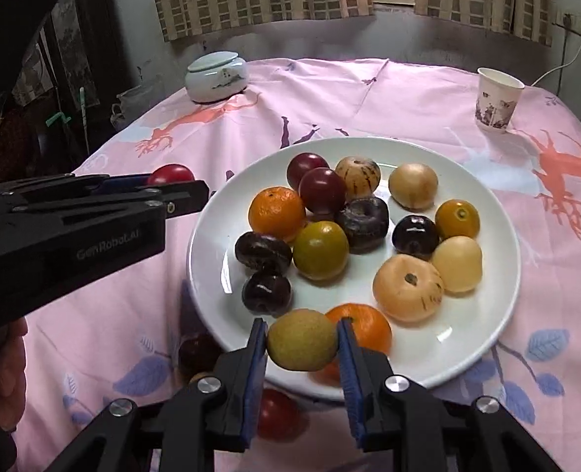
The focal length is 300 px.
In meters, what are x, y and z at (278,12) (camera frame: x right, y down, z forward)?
(-0.051, -0.781, 0.847)

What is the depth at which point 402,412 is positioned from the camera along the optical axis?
62mm

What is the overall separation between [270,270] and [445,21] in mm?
1095

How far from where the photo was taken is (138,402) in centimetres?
17.4

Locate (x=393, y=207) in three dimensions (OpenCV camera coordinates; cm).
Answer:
(9.2, -2.6, 26.2)

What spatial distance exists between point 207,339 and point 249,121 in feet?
1.191

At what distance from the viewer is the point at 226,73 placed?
528mm

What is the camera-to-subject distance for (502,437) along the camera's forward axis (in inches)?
1.79

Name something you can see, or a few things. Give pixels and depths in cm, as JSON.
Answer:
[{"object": "yellow-green fruit", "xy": [302, 339], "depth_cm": 10.7}, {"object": "dark plum", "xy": [197, 353], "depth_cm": 17.9}, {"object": "red tomato", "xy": [276, 415], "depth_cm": 14.2}]

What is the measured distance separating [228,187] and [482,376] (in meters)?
0.258

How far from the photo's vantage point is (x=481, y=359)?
0.161 m

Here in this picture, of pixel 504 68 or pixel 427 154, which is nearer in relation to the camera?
pixel 427 154

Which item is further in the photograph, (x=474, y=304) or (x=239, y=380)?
(x=474, y=304)

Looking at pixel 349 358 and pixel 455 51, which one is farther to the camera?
pixel 455 51

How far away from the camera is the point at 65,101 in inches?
53.70

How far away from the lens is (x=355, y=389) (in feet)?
0.243

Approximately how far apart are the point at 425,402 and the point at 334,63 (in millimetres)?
695

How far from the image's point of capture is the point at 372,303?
201mm
